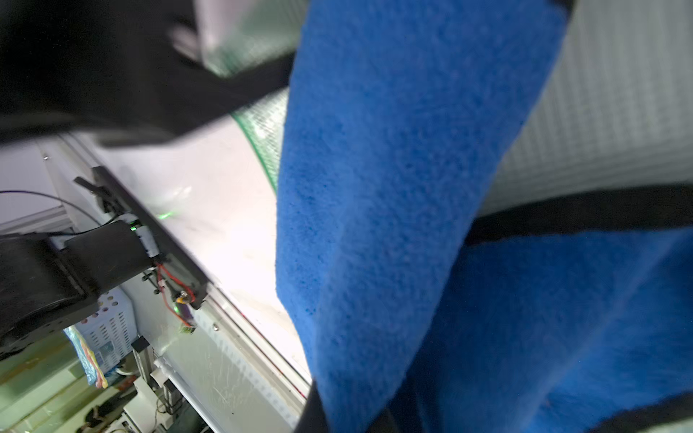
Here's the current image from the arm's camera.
Operator: Who is nearer to the camera, the surface at (x=243, y=130) or the surface at (x=142, y=256)? Use a full sentence.
Robot: Of the surface at (x=243, y=130) and the surface at (x=142, y=256), the one in front from the camera's view is the surface at (x=243, y=130).
Operator: What's the depth to the surface at (x=120, y=345)? Use a full sentence.
Robot: Measured from the camera, the surface at (x=120, y=345) is 23.0 inches away.
Operator: How far is the surface at (x=150, y=58) from where the picture was taken? Use a full sentence.
Robot: Judging by eye, the surface at (x=150, y=58) is 2.5 inches from the camera.
Operator: What's the distance to the surface at (x=206, y=94) from the camera position? Use a full sentence.
Robot: Judging by eye, the surface at (x=206, y=94) is 2.9 inches from the camera.
Operator: Give me the depth of the surface at (x=248, y=83). Use a full sentence.
Robot: The depth at the surface at (x=248, y=83) is 3.3 inches.
